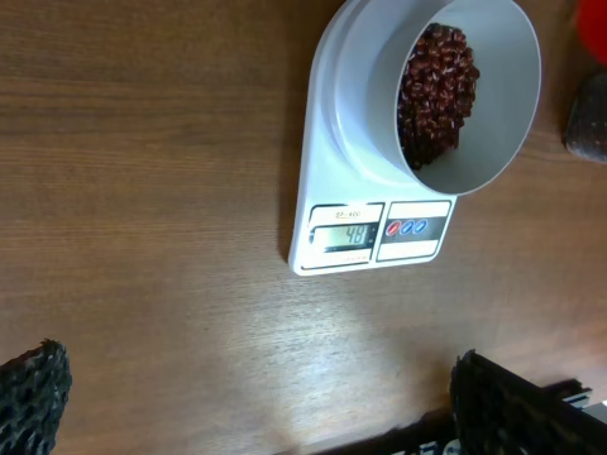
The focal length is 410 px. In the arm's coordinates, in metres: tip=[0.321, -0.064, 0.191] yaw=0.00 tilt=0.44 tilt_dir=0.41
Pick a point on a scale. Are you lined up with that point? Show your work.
Scale: at (372, 219)
Spot straight below the gripper: (147, 198)
Error right in the image ≈ 0.171 m
Error up in the image ≈ -0.027 m
Image right, in the arm's axes = (cos(yaw), sin(yaw)) = (cos(0.00), sin(0.00)) = (1.000, 0.000)
Image up, in the arm's axes = (-sin(yaw), cos(yaw)) = (0.000, 1.000)
Move = error right × image right + error up × image up = 0.171 × (1.000, 0.000) + (-0.027) × (0.000, 1.000) = (0.171, -0.027) m
Target = tip + move = (0.321, -0.064) + (0.171, -0.027) = (0.492, -0.091) m
Distance to move = √(0.171² + (-0.027)²) = 0.173 m
Lined up (within 0.02 m)? 0.173 ≥ 0.02, so no
